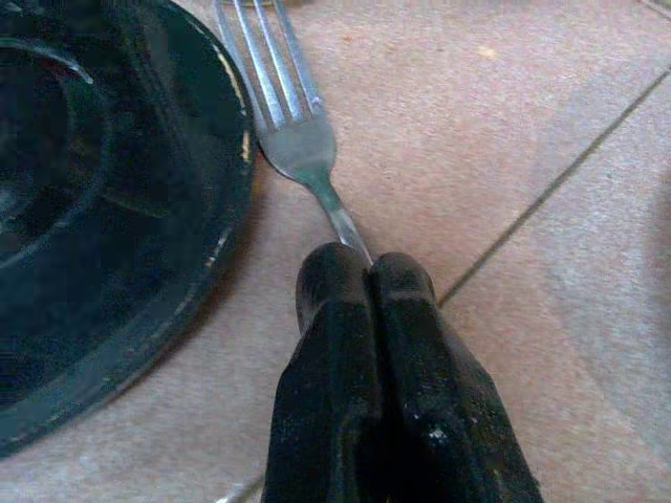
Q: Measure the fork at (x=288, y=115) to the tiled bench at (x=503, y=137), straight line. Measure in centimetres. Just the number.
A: 7.0
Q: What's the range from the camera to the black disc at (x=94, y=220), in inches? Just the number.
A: 4.1
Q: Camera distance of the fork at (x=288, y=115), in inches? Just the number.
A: 5.4
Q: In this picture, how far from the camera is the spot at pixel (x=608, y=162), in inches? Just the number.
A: 5.2
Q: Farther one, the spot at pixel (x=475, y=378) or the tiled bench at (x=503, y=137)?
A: tiled bench at (x=503, y=137)
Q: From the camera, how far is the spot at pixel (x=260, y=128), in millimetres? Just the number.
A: 132
